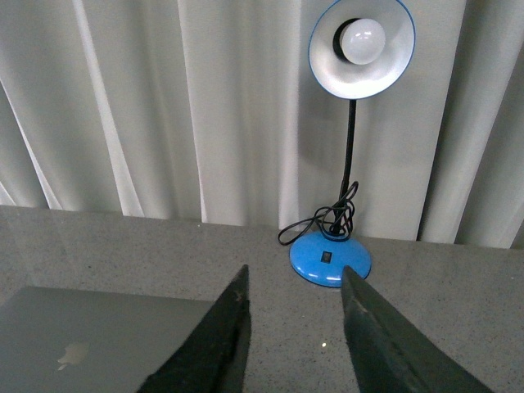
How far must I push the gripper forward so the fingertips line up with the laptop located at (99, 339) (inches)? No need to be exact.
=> 8
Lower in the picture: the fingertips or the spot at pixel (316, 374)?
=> the spot at pixel (316, 374)
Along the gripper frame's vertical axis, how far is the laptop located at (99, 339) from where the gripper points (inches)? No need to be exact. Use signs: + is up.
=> -12
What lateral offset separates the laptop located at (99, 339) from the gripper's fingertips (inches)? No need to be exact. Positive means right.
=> -9
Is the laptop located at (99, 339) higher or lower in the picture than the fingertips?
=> lower
